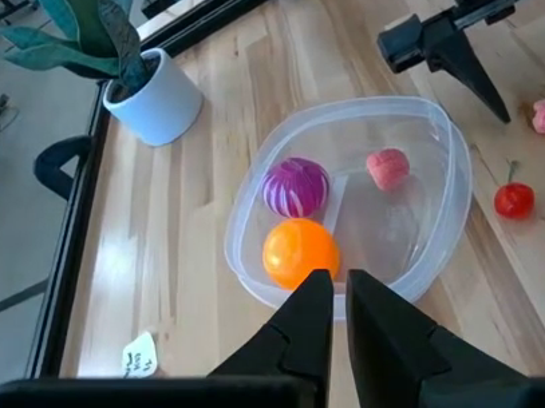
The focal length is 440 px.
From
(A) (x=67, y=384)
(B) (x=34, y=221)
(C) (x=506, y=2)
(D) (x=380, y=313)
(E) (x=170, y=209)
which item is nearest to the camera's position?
(A) (x=67, y=384)

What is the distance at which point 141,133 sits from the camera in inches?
20.94

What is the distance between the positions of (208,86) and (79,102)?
3.057 metres

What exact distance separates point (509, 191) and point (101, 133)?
543 mm

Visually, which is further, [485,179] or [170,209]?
[170,209]

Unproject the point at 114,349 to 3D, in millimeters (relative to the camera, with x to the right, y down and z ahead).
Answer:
(-138, 129, 389)

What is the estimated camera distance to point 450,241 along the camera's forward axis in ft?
0.919

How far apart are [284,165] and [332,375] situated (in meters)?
0.163

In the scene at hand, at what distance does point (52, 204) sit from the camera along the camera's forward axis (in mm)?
2600

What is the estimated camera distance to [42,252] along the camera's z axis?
7.741ft

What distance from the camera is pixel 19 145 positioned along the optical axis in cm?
340.2

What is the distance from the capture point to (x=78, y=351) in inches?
16.28

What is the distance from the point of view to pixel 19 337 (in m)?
2.035

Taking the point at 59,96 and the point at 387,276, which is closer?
the point at 387,276

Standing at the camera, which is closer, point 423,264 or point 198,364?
point 423,264

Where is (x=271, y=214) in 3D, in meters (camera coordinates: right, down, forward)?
(0.000, 0.010, 0.382)

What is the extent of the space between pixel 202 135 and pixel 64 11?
17.6cm

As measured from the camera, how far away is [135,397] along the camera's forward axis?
3.5 cm

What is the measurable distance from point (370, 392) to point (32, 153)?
3556mm

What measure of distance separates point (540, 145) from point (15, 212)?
308.3 centimetres

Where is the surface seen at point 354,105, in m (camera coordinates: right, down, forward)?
(0.077, -0.093, 0.404)

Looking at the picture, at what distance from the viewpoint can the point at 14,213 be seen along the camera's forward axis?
9.199 ft

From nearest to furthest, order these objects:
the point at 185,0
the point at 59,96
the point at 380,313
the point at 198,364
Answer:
the point at 380,313 → the point at 198,364 → the point at 185,0 → the point at 59,96
